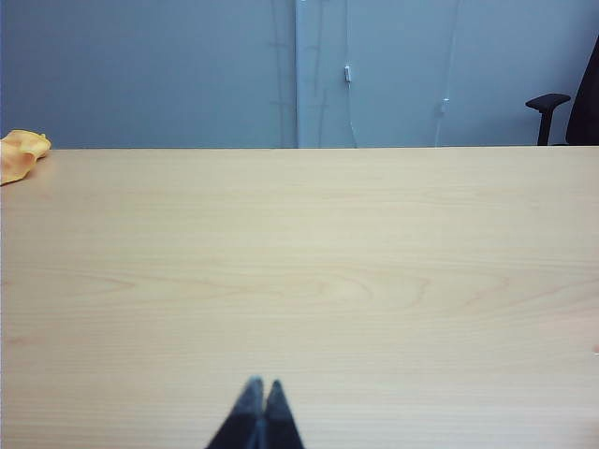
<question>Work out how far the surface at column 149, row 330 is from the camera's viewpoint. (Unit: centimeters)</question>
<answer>The camera is 33.0 centimeters from the surface at column 149, row 330.</answer>
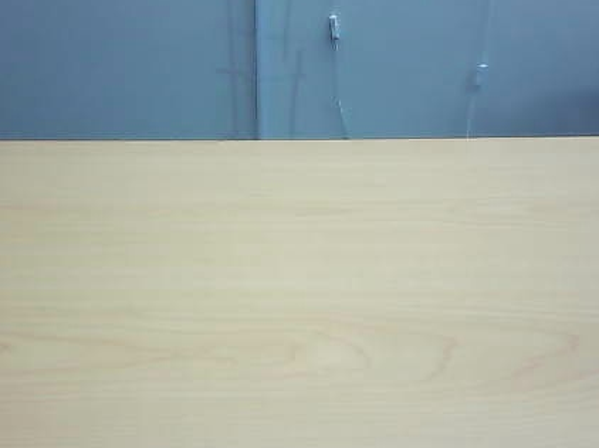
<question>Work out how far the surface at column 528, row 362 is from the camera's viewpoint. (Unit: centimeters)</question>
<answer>The camera is 36.6 centimeters from the surface at column 528, row 362.</answer>
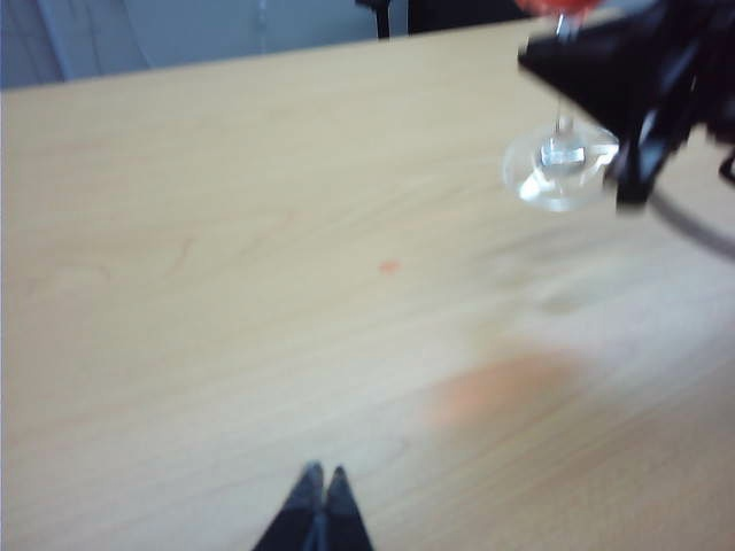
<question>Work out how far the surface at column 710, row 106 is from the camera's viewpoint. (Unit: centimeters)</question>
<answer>The camera is 21.7 centimeters from the surface at column 710, row 106.</answer>
